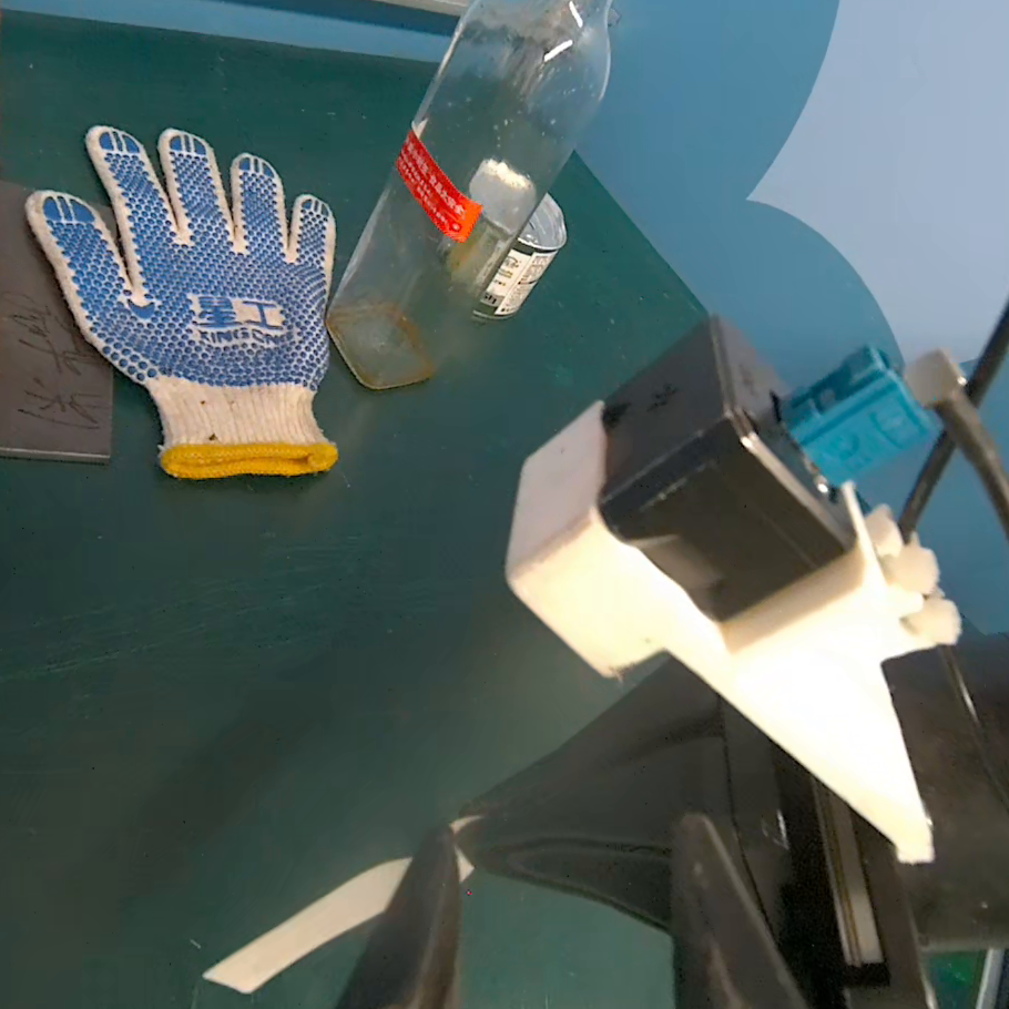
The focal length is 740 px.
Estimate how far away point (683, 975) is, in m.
0.077
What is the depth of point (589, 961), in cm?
29.2
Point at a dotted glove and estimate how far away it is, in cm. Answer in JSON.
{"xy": [197, 303], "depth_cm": 35.4}
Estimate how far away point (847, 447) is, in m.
0.107
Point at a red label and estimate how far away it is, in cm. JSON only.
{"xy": [449, 210], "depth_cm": 32.5}
